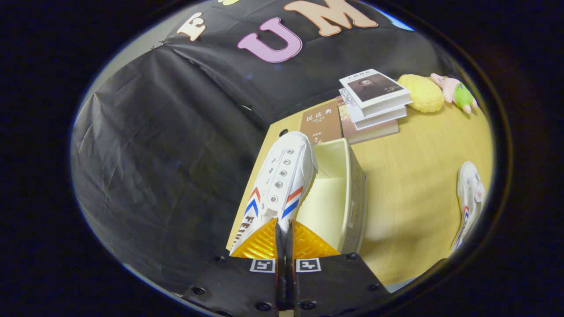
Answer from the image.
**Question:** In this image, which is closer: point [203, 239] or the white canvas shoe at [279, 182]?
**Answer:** The closer one is the white canvas shoe at [279, 182].

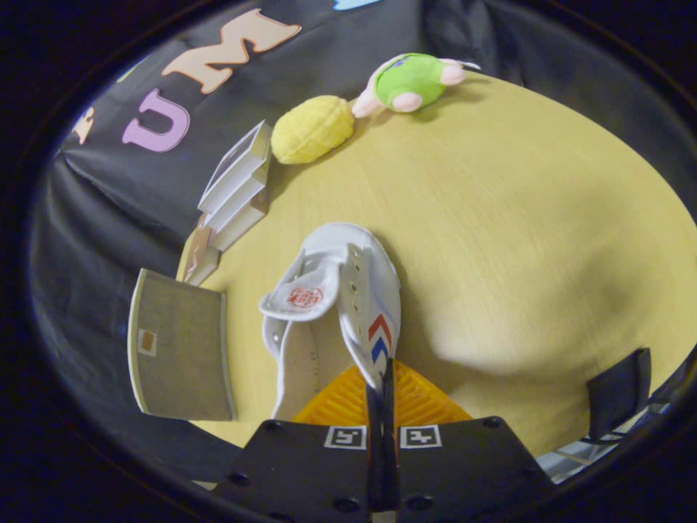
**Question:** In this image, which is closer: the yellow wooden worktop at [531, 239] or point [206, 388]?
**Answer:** The closer one is the yellow wooden worktop at [531, 239].

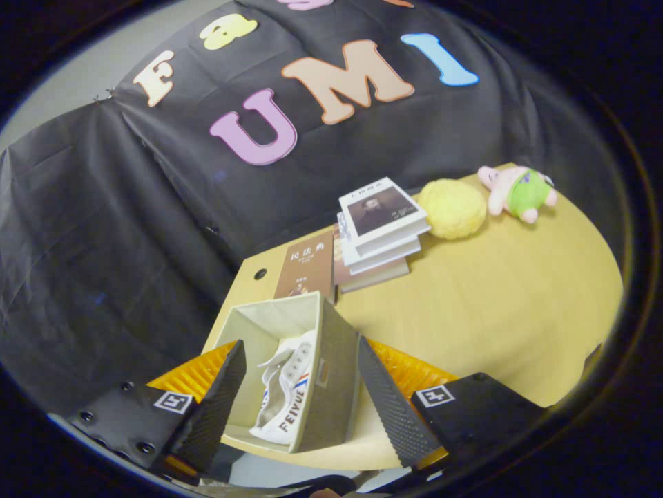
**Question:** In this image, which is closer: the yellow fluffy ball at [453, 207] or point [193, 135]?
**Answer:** The closer one is the yellow fluffy ball at [453, 207].

